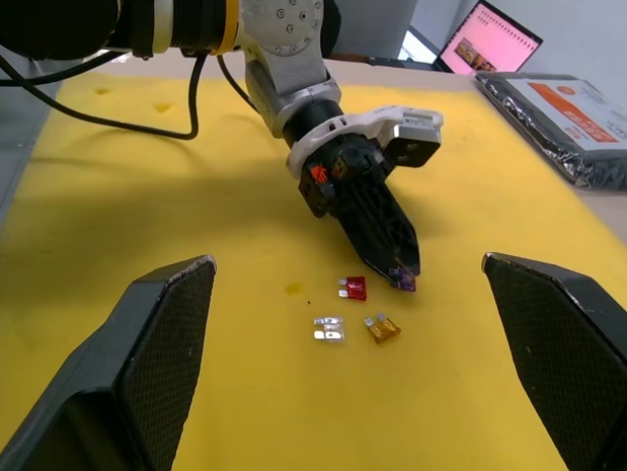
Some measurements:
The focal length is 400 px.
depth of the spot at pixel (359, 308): 27.0 centimetres.
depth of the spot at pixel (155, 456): 6.6 centimetres.
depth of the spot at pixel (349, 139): 28.4 centimetres.
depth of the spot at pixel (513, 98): 56.6 centimetres.
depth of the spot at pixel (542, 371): 7.9 centimetres.
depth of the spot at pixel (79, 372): 5.8 centimetres.
